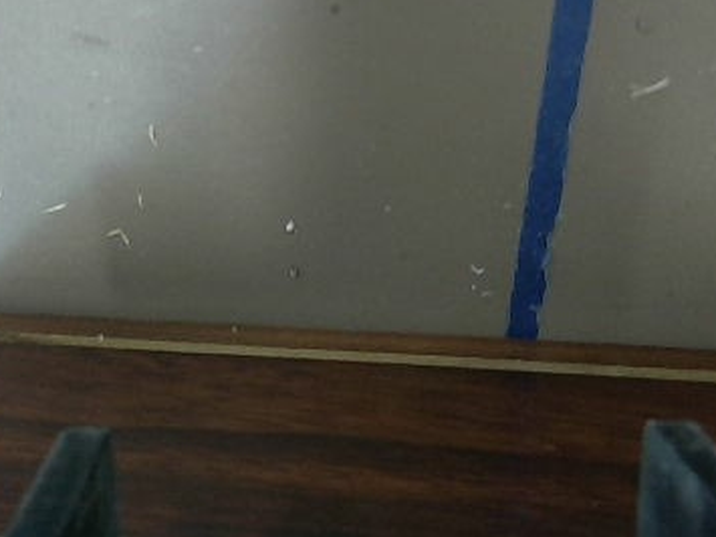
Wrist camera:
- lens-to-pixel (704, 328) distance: 29 cm
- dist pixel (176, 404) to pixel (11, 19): 12 cm
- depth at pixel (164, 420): 26 cm
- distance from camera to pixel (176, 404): 26 cm
